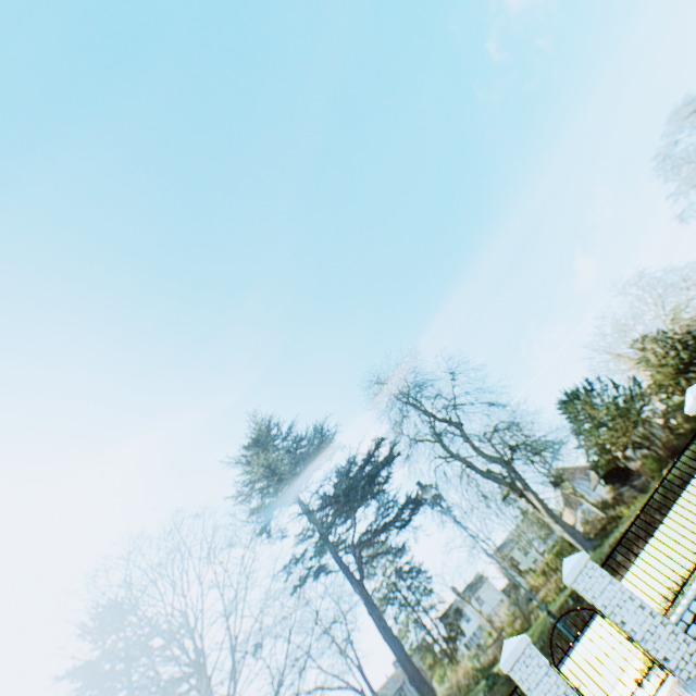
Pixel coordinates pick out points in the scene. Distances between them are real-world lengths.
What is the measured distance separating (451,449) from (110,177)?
75.2 m

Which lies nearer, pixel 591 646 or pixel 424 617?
pixel 591 646

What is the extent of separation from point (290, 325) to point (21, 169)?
4742 cm

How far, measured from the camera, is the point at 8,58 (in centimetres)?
4762

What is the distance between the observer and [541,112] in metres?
52.8

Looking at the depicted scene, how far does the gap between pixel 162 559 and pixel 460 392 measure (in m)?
58.7

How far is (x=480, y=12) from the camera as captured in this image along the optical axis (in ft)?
164

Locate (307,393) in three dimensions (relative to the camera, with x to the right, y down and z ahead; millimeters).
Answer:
(-8159, 9029, 69625)

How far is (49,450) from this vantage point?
56094 millimetres

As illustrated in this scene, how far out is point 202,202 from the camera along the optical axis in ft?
209

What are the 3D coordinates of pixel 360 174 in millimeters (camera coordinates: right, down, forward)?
(2293, -31807, 63812)

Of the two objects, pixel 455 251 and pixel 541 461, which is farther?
pixel 455 251

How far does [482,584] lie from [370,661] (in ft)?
68.0

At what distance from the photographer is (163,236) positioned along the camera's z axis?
208 ft

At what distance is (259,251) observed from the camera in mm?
67812

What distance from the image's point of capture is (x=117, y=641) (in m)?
51.0

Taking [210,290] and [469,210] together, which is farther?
[210,290]

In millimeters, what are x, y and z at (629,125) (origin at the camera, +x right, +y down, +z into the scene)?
(39204, -31015, 48531)

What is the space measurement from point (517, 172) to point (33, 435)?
292 ft

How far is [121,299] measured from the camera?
205 feet

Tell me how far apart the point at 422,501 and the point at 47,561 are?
59393 mm
